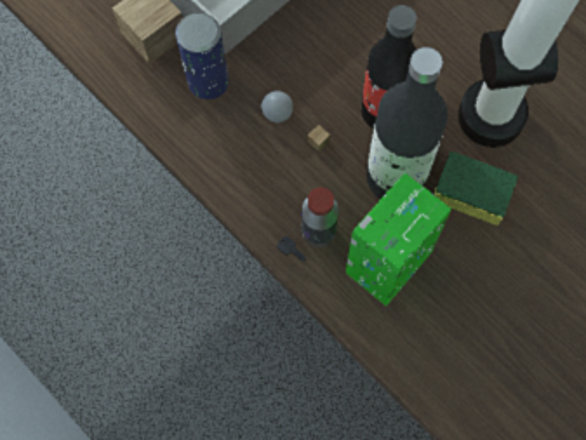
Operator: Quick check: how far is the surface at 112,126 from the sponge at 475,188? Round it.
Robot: 112 centimetres
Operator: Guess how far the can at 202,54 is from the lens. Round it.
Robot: 107 centimetres
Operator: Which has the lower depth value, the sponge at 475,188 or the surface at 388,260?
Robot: the surface at 388,260
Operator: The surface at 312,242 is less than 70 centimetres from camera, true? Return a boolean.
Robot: false
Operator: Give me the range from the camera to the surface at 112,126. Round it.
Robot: 202 centimetres
